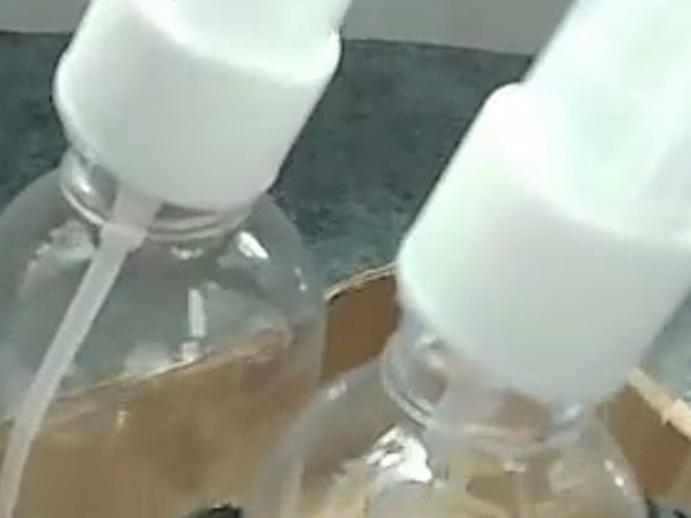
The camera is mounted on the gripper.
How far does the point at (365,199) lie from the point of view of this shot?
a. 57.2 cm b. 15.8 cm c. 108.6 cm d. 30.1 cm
d. 30.1 cm
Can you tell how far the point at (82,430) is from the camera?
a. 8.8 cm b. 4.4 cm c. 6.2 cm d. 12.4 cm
d. 12.4 cm
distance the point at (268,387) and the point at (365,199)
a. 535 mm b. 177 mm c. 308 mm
b. 177 mm
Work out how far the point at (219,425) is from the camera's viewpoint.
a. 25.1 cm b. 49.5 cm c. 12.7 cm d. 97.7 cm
c. 12.7 cm
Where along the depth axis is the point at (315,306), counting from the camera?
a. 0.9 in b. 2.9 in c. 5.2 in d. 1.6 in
c. 5.2 in
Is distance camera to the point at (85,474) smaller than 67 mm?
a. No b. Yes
a. No
